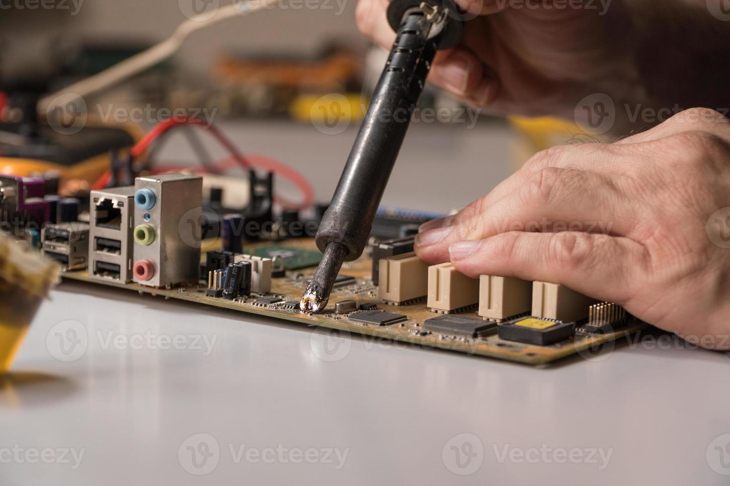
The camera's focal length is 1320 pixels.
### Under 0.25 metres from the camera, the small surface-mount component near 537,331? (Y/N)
N

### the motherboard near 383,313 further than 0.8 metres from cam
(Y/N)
N

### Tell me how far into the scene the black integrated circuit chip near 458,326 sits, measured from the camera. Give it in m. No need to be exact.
About 0.38 metres

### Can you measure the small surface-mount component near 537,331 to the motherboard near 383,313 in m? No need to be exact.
About 0.05 metres

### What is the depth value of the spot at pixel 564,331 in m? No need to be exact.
About 0.38 metres

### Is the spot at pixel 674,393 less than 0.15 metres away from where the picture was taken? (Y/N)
N

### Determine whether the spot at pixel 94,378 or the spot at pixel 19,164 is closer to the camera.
The spot at pixel 94,378

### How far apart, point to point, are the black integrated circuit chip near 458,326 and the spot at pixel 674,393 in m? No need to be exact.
About 0.06 metres

